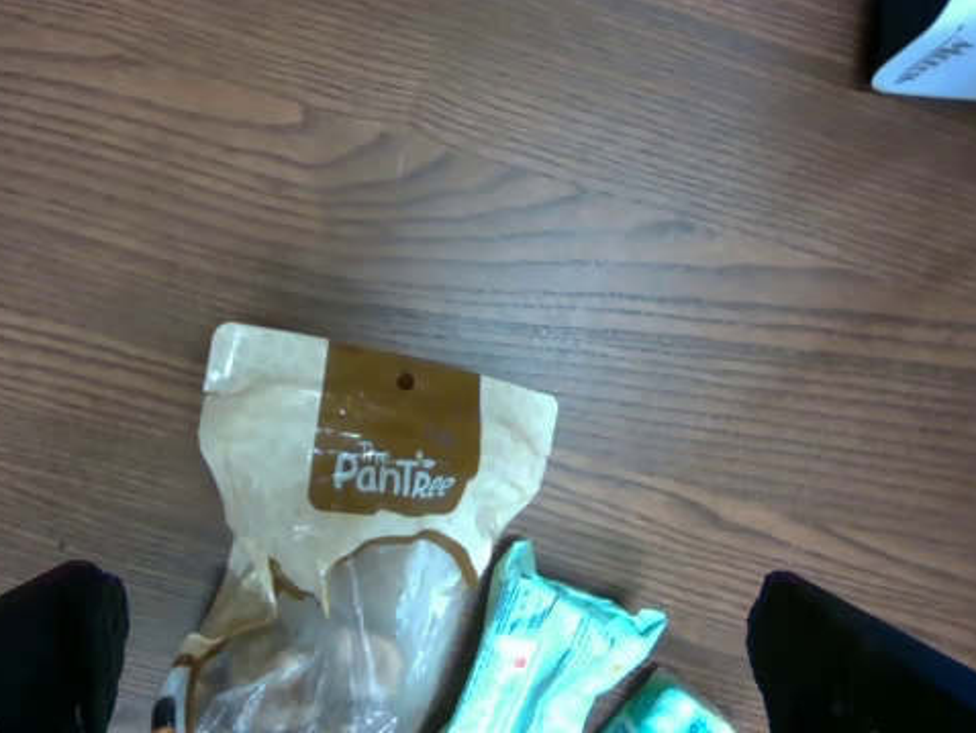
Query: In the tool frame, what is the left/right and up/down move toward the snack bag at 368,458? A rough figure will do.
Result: You'd move 2 cm left and 7 cm down.
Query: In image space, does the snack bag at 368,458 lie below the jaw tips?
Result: No.
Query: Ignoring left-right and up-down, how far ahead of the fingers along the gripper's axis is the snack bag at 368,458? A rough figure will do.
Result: The snack bag at 368,458: 14 cm.
